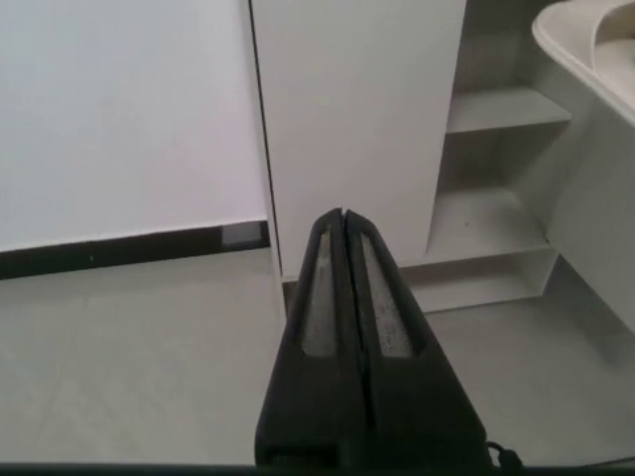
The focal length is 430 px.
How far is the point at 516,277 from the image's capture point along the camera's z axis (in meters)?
0.717

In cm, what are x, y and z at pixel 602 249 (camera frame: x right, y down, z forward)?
(34.4, 1.4, 52.5)

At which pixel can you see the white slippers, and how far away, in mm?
(627,66), 294 mm

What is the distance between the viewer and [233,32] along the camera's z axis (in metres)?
0.575

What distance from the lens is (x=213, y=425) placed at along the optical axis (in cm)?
53.5

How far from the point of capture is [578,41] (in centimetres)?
30.8

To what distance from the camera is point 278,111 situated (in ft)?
1.387

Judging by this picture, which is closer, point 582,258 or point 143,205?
point 582,258

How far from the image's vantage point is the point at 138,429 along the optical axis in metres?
0.531

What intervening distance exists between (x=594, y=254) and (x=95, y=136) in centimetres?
69.2

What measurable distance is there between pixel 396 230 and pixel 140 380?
0.401 meters

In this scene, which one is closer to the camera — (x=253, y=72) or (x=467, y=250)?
(x=253, y=72)

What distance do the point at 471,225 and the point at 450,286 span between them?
113mm

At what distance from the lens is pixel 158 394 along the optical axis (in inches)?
22.33

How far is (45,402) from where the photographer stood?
56.1 centimetres

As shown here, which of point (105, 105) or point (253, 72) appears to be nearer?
point (253, 72)

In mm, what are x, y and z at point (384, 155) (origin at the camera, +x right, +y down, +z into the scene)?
(72, -91, 477)

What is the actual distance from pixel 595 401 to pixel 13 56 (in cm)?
87.8
